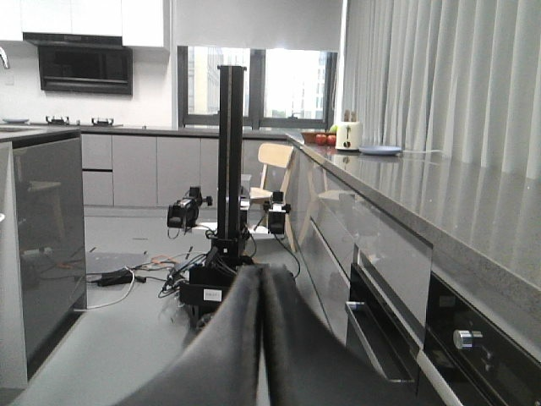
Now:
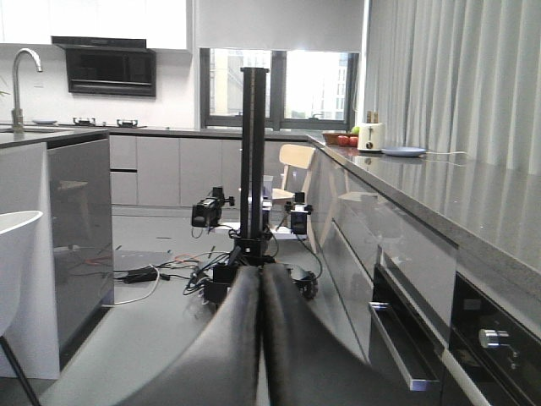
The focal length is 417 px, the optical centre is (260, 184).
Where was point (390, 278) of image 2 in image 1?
[366, 278]
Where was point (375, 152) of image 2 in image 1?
[353, 151]
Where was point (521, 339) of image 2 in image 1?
[495, 340]
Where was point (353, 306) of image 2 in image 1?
[331, 305]
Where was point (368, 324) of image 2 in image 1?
[345, 323]
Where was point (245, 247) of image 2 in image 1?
[222, 247]
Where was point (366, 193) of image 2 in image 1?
[344, 191]
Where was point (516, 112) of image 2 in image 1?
[490, 111]
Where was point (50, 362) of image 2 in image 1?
[17, 371]
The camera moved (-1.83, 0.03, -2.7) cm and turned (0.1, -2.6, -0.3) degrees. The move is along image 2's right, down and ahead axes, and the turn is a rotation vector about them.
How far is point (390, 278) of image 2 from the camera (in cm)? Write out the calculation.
In image 1: (366, 278)
Lens distortion: small
Corrected for the turn = (366, 278) rotated by (-0.1, 2.6, 0.3) degrees = (386, 281)
Shift in x = 386 - 390 = -4 px, too small to triangulate
Depth by eye ≈ 134.9 cm
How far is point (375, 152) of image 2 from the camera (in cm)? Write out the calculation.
In image 1: (353, 151)
Lens distortion: small
Corrected for the turn = (353, 151) rotated by (-0.1, 2.6, 0.3) degrees = (373, 152)
Shift in x = 373 - 375 = -2 px, too small to triangulate
Depth by eye ≈ 232.0 cm
